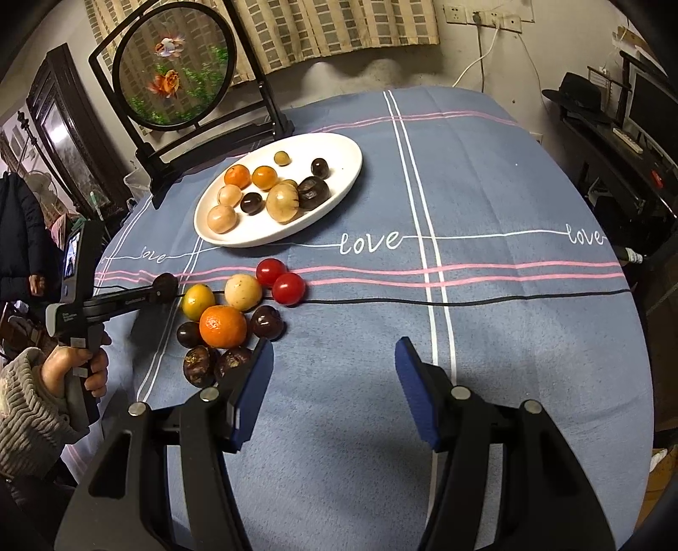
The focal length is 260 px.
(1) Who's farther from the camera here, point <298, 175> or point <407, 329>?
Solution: point <298, 175>
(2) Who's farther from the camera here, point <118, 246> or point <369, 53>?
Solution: point <369, 53>
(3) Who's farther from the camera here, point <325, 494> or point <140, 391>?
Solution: point <140, 391>
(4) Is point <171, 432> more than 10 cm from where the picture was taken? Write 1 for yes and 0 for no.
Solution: 0
